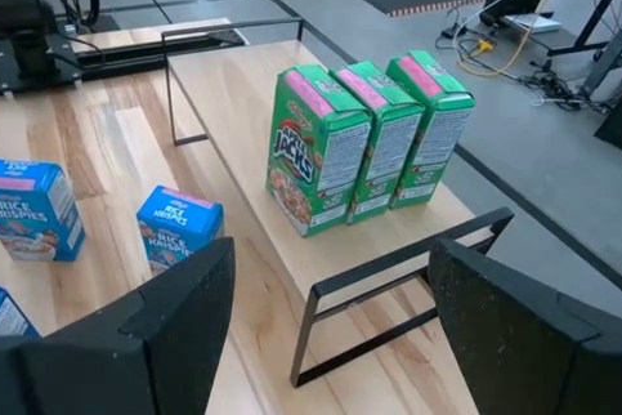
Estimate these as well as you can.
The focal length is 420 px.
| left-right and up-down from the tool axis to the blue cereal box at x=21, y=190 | left: 0.277 m, then down: 0.089 m |
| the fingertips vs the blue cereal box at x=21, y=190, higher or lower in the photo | lower |
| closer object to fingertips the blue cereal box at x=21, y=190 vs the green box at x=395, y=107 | the green box |
